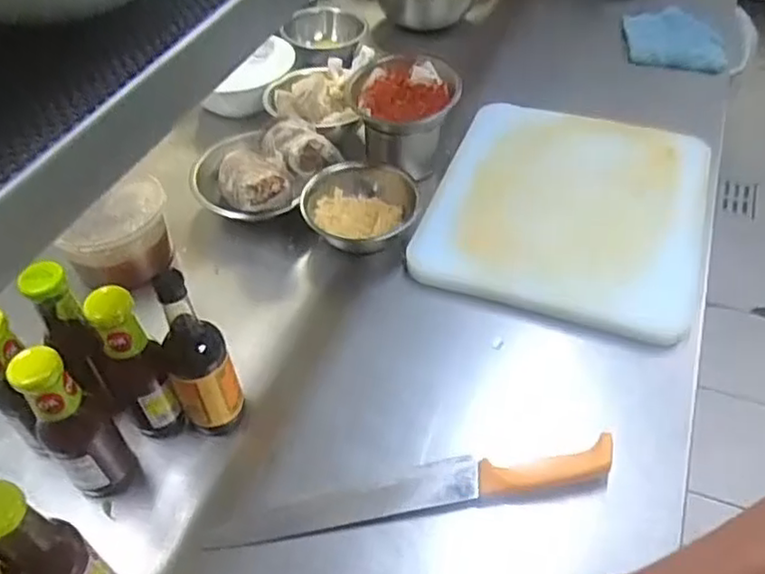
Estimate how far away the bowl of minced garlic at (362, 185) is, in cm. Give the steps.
Edge pixels: (299, 206), (419, 206)
Real span across the view ≈ 15.6 cm
Apparent span = 419 - 299 = 120 px
Focal length ≈ 680 px
Depth = focal length · real span / apparent span = 680 · 15.6 / 120 = 88.4 cm
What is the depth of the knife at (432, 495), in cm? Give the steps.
Edge pixels: (211, 531), (613, 456)
Real span across the view ≈ 39.7 cm
Apparent span = √((613 - 211)² + (531 - 456)²) = 409 px
Depth = focal length · real span / apparent span = 680 · 39.7 / 409 = 66.0 cm
